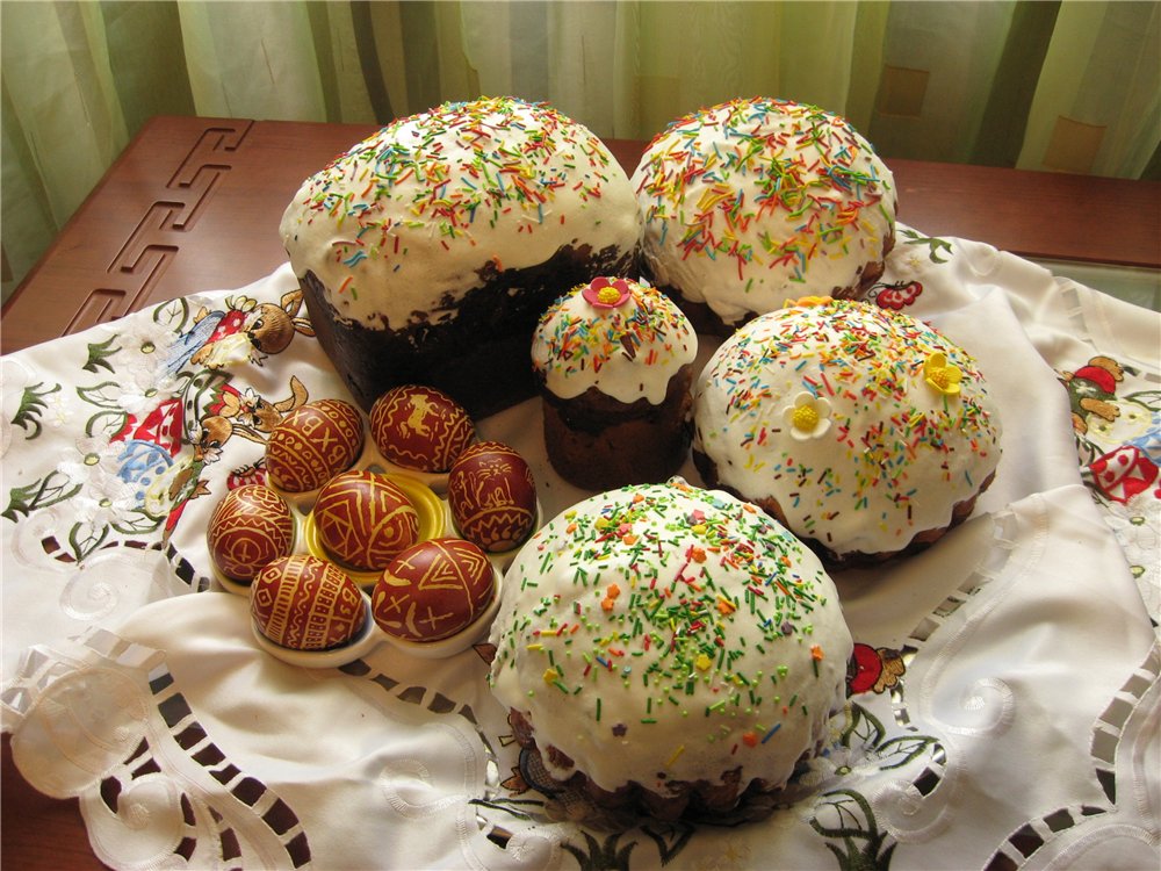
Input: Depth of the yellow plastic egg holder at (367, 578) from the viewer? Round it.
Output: 27 in
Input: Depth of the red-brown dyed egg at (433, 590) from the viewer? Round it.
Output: 26 in
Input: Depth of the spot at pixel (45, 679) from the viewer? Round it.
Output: 25 in
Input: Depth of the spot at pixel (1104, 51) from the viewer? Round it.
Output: 37 in
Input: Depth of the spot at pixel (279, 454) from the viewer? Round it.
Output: 28 in
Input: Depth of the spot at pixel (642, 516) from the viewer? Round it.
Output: 25 in
